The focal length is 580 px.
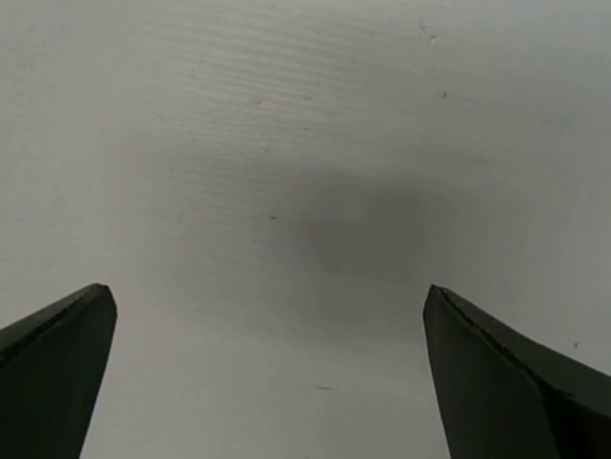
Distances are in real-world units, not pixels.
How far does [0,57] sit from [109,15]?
56 mm

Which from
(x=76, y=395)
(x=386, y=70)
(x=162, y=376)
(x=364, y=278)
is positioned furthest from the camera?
(x=162, y=376)

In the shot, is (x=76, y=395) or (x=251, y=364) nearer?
(x=76, y=395)

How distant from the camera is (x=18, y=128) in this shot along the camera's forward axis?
26.6 centimetres

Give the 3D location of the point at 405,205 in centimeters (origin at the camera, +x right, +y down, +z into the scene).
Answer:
(4.4, -1.0, 25.6)

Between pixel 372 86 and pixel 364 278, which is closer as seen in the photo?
pixel 372 86

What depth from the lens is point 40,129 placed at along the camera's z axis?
0.264 metres

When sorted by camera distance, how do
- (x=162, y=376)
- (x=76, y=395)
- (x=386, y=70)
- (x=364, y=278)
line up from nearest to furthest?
1. (x=76, y=395)
2. (x=386, y=70)
3. (x=364, y=278)
4. (x=162, y=376)

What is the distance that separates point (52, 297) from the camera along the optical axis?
30.2 centimetres

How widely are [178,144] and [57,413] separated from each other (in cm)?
16.3

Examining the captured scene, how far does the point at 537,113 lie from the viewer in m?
0.233

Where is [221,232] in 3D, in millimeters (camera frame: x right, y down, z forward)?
(-40, 1, 273)

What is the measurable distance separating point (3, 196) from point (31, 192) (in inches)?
0.63

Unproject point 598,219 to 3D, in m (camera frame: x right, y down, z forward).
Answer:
(0.123, -0.004, 0.246)

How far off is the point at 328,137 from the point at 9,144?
15.1 cm

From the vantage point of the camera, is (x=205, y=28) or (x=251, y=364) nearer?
(x=205, y=28)

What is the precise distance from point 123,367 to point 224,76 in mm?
170

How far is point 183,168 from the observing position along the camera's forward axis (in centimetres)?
26.3

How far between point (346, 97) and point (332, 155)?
0.025 meters

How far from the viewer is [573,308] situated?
10.41 inches

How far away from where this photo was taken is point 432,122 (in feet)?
0.786

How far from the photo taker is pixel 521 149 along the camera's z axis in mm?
239

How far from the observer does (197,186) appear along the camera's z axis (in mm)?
265
